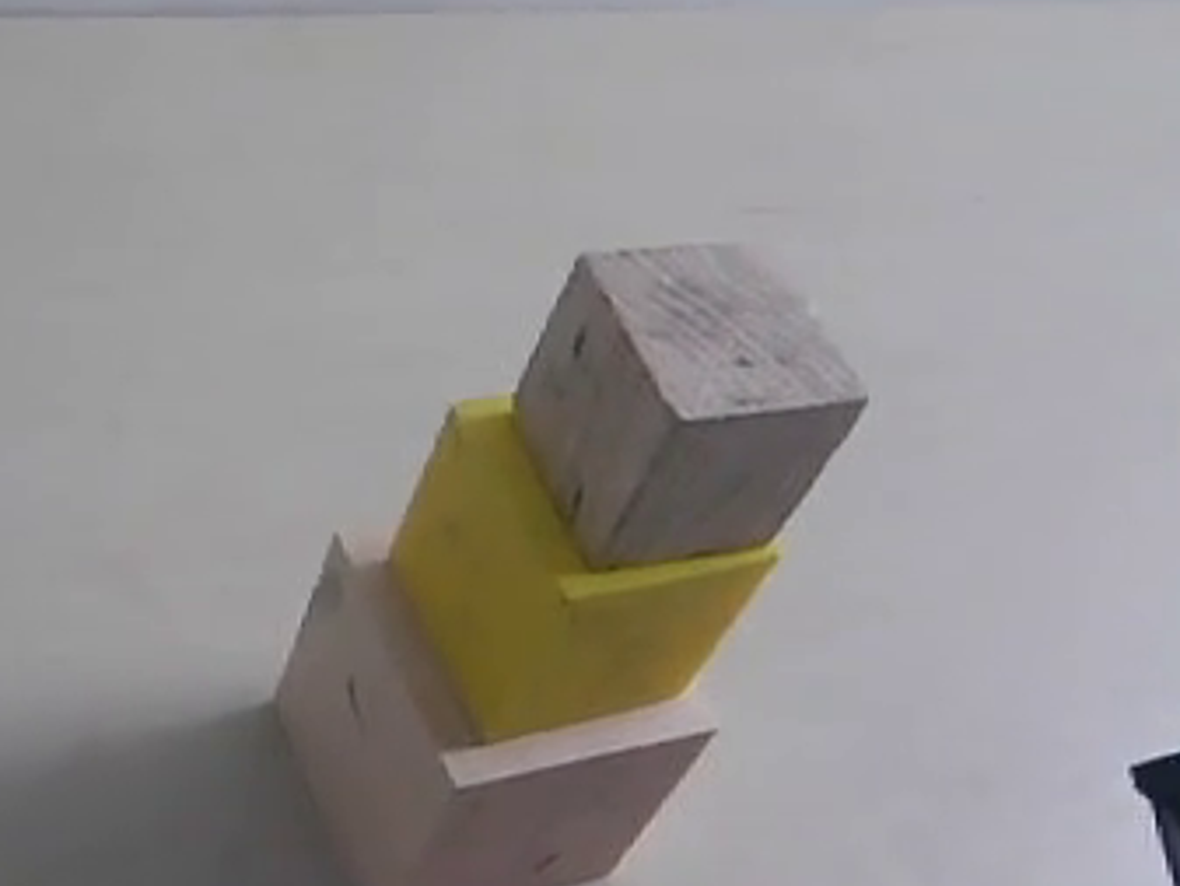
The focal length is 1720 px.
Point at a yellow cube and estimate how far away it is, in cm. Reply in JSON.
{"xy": [554, 642], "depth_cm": 39.1}
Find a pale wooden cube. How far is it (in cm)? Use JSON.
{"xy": [684, 390], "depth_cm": 34.7}
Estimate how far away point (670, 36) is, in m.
0.802
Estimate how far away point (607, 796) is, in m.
0.452
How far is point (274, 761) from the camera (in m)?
0.497
